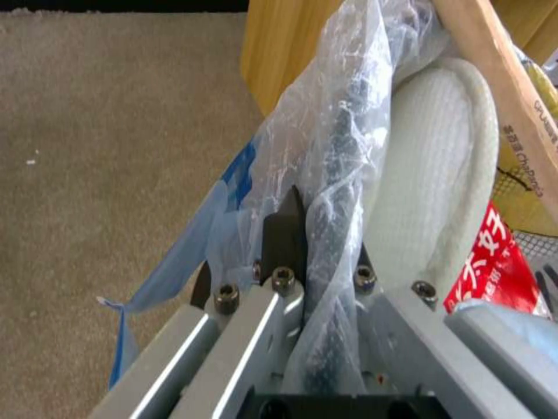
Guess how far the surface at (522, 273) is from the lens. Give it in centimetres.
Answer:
17.6
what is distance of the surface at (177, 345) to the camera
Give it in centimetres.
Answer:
7.7
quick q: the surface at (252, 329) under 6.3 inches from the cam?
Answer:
Yes.
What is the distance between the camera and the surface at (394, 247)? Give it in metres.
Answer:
0.140
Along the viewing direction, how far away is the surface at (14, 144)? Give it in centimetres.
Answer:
49.2
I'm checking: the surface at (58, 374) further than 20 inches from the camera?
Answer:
No.
